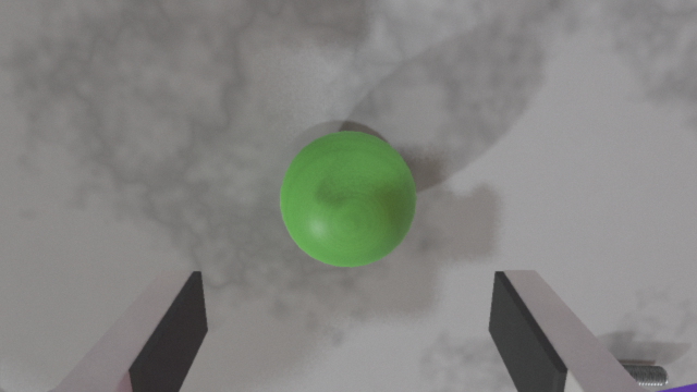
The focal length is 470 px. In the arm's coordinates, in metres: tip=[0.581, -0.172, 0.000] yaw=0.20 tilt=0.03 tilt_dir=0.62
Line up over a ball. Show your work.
Ball: pixel (347, 198)
Spot straight below the gripper: (345, 254)
Gap right in the picture ~ 0.000 m
Gap up in the picture ~ 0.017 m
Picture right, in the arm's axes = (cos(yaw), sin(yaw)) = (cos(0.20), sin(0.20)) = (0.980, 0.199)
Picture up, in the arm's axes = (-sin(yaw), cos(yaw)) = (-0.199, 0.980)
Move = gap right * picture right + gap up * picture up = 0.000 * (0.980, 0.199) + 0.017 * (-0.199, 0.980) = (-0.003, 0.017) m
Goal = tip + move = (0.581, -0.172) + (-0.003, 0.017) = (0.578, -0.155) m
Distance to move = sqrt((-0.003)**2 + 0.017**2) = 0.017 m
Lined up to begin with (within 0.02 m)? 0.017 < 0.02, so yes
